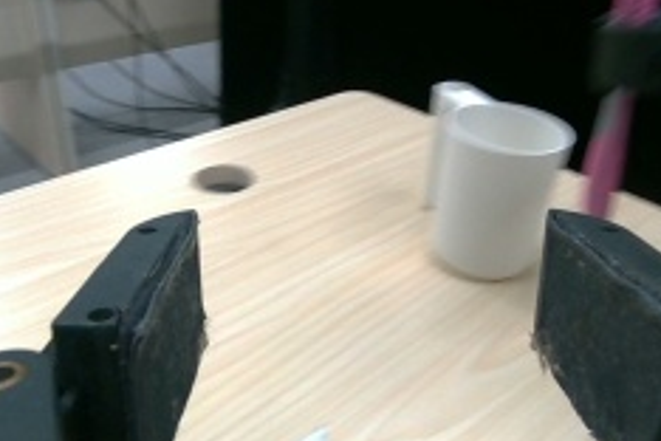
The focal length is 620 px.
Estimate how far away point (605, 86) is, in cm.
22.1
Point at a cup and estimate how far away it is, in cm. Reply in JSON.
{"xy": [498, 187], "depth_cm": 36.2}
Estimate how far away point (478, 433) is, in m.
0.30
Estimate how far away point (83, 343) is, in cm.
6.7
